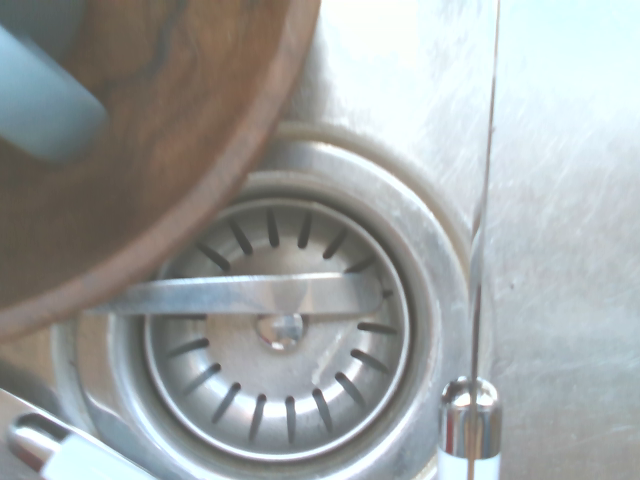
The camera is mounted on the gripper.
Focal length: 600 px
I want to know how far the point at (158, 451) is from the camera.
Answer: Looks like 0.168 m.
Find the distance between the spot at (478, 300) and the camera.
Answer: 0.166 m.
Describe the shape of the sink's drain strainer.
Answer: It is round, with a ring of narrow slots.
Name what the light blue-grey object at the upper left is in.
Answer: The brown wooden dish
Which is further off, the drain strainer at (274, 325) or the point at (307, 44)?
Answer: Looks like the drain strainer at (274, 325).
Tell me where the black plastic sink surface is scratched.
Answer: The sink is silver metal, not black plastic
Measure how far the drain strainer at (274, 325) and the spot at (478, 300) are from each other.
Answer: Around 0.060 m, point to point.
